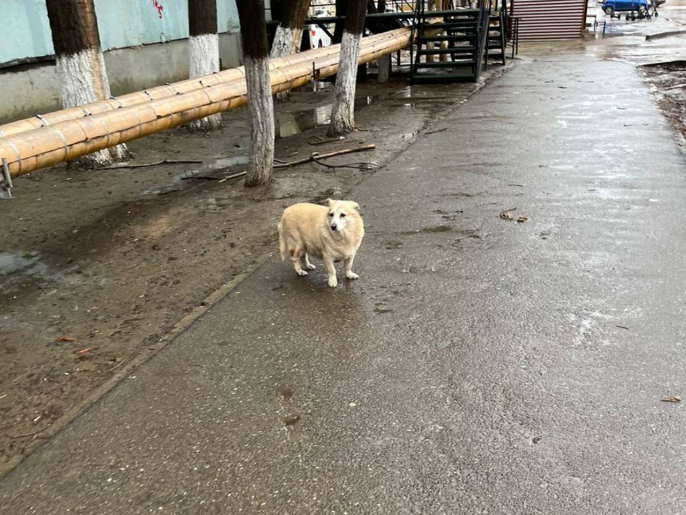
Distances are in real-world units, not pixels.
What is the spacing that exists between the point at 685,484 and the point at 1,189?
5871 millimetres

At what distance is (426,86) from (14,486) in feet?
50.7

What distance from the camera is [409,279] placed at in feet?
17.7

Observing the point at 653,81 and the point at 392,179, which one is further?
the point at 653,81

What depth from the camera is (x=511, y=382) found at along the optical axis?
3.84 metres

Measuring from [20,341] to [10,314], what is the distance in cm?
59

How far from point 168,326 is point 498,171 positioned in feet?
18.1

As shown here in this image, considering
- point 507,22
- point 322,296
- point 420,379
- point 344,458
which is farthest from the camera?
point 507,22

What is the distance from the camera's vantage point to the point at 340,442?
338cm

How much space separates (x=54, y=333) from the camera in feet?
15.7

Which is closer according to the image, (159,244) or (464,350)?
(464,350)

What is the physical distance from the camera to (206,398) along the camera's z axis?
3.86m

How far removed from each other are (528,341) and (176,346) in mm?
2579

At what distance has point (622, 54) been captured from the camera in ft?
71.0

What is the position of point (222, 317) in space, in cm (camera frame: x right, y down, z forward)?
(-98, 49, 489)

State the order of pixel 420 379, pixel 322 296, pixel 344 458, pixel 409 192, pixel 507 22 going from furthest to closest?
pixel 507 22 → pixel 409 192 → pixel 322 296 → pixel 420 379 → pixel 344 458

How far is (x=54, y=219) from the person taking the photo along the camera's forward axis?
24.3ft

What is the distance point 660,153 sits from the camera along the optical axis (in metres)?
9.07

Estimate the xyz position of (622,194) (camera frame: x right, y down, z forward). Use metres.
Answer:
(3.43, -0.77, 7.38)

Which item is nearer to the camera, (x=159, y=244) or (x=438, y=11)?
(x=159, y=244)

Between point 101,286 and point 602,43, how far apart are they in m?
26.0

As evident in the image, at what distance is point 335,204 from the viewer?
16.1 ft

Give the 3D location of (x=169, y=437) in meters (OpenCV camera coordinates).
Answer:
(-1.01, 1.05, 3.51)
